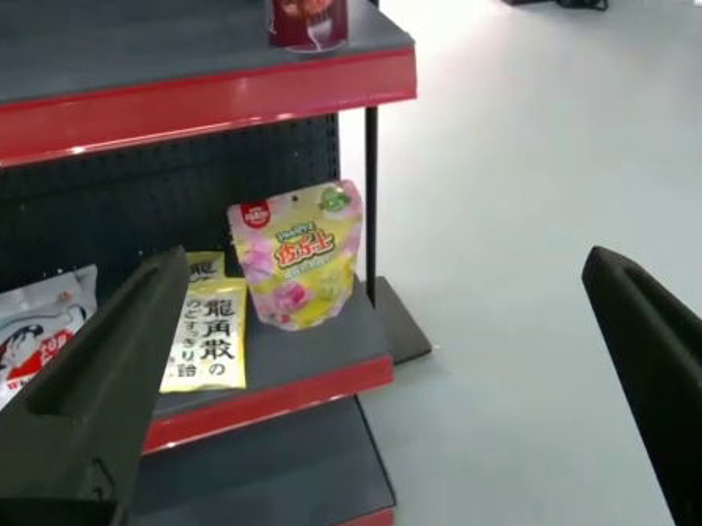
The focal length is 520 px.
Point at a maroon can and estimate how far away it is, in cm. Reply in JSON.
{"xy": [308, 22], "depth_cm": 39.0}
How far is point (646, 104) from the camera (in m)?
2.313
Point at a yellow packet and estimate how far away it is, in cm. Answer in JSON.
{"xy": [204, 368], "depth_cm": 67.9}
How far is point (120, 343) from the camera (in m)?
0.093
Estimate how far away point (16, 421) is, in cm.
7.6
